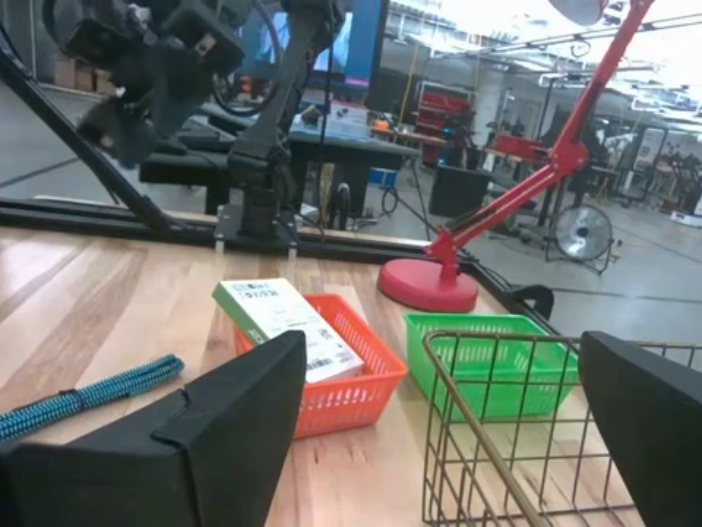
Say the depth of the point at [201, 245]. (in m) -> Roughly 0.74 meters.
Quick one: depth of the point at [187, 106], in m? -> Roughly 0.44 meters.
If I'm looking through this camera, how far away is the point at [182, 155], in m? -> Roughly 1.07 meters.
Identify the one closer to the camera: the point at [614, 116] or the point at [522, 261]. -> The point at [522, 261].
